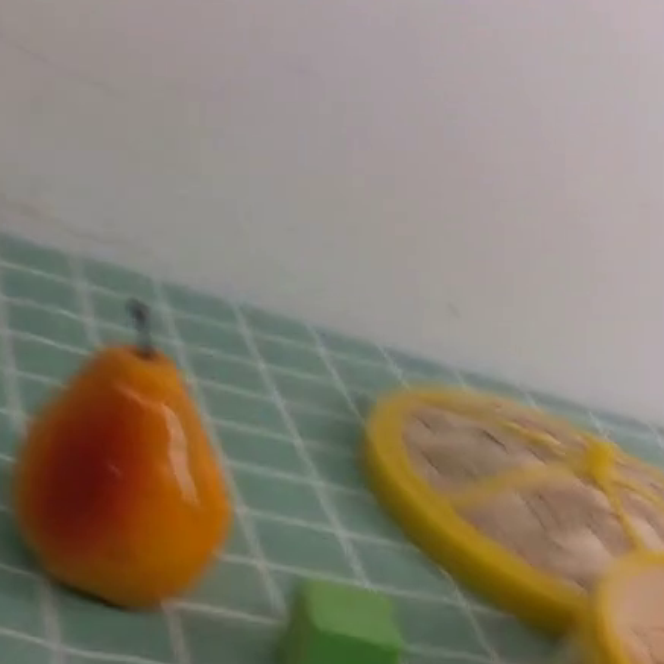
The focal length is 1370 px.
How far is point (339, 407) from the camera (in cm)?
73.1
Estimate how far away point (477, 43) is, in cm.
75.0
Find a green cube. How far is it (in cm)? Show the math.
Pixel: (341, 640)
Opposite edges: (285, 635), (397, 663)
Size in pixels = √((397 - 285)² + (663 - 635)²) = 115 px
Physical size ≈ 4.0 cm
Depth = focal length × physical size / size in pixels = 1370 × 4.0 / 115 = 47.7 cm
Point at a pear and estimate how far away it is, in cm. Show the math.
Pixel: (117, 473)
Opposite edges: (65, 388), (174, 595)
Size in pixels = √((174 - 65)² + (595 - 388)²) = 234 px
Physical size ≈ 8.2 cm
Depth = focal length × physical size / size in pixels = 1370 × 8.2 / 234 = 48.0 cm
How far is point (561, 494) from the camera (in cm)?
65.0
